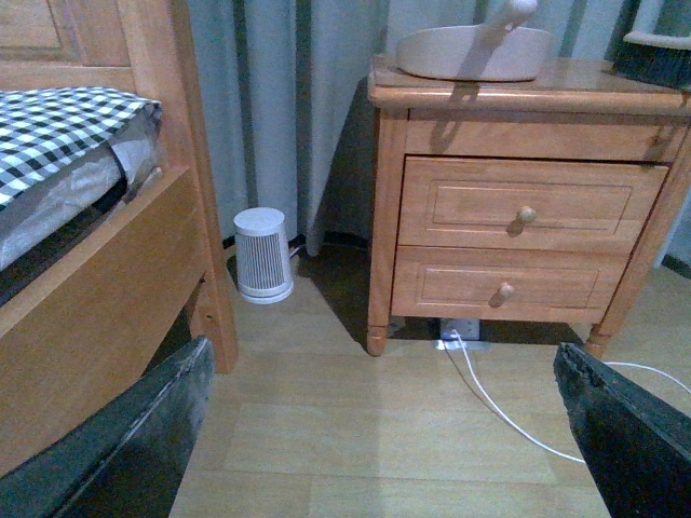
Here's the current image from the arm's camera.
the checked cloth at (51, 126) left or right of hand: Left.
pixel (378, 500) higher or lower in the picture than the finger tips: Lower.
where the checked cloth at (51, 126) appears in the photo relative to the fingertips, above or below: Above.
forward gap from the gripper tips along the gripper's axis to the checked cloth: 321 millimeters.
